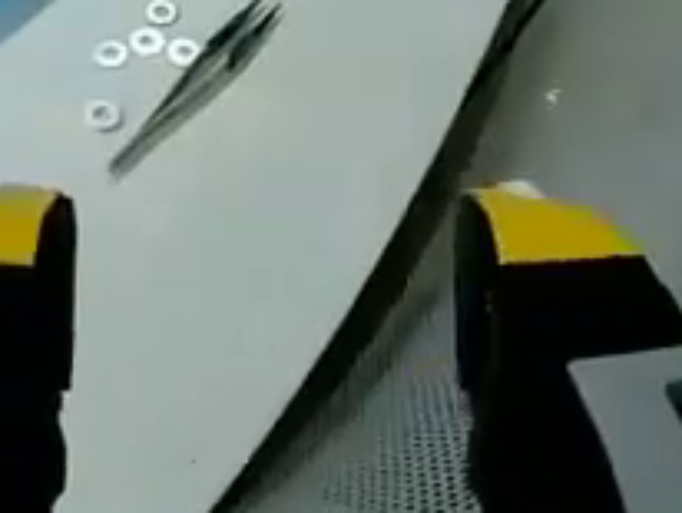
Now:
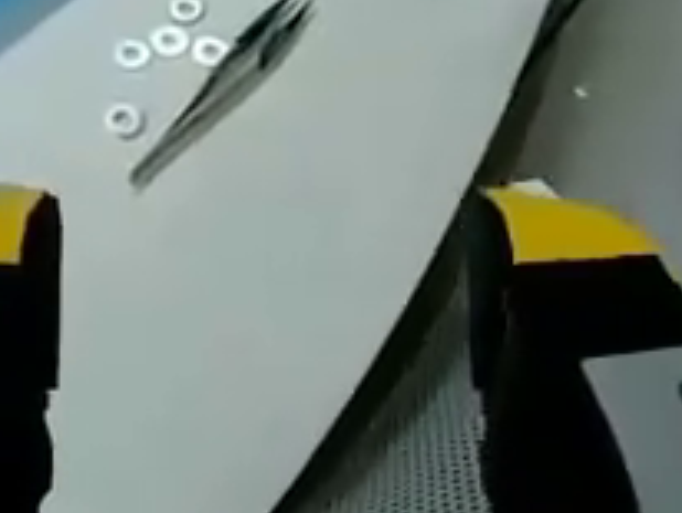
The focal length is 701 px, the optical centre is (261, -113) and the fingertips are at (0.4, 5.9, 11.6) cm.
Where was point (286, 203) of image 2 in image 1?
[253, 193]
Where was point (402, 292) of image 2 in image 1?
[360, 276]
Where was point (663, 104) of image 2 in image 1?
[612, 107]
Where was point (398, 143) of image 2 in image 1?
[359, 140]
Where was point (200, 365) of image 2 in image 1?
[173, 340]
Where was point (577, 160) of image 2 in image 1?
[532, 158]
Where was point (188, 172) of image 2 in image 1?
[163, 163]
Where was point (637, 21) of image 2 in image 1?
[591, 28]
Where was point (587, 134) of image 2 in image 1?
[540, 133]
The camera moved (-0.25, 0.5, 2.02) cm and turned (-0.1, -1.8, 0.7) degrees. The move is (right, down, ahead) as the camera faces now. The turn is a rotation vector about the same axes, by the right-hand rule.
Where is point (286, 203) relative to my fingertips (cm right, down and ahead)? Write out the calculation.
In image 1: (253, 193)
Lens distortion: significant, but it mostly cancels in the depth
Without the rotation = (253, 193) rotated by (0.1, 1.8, -0.7) degrees = (279, 192)
Parallax in y = 192 - 203 = -11 px
Pixels from centre = 192 - (-113) = 305 px
Depth = (focal length * move down - pixels from centre * move ahead) / parallax = (701 * 0.5 - 305 * 2.02) / (-11) = (350.5 - 616.1) / (-11) = -265.6 / (-11) = 24.1 cm
Right of the camera ~ 0.9 cm
Down from the camera ~ 11.8 cm
Offset = (right, down, depth) - fingertips = (0.9, 11.8, 24.1) - (0.4, 5.9, 11.6) = (0.5, 5.9, 12.5) cm
Would the fingertips close on that exact spot? no
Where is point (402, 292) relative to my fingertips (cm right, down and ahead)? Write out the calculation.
In image 1: (360, 276)
Lens distortion: too large to triangulate
Depth by eye ~ 20.7 cm
Right of the camera ~ 4.8 cm
Down from the camera ~ 13.9 cm
Offset = (right, down, depth) - fingertips = (4.8, 13.9, 20.7) - (0.4, 5.9, 11.6) = (4.4, 8.0, 9.1) cm
Would the fingertips close on that exact spot? no
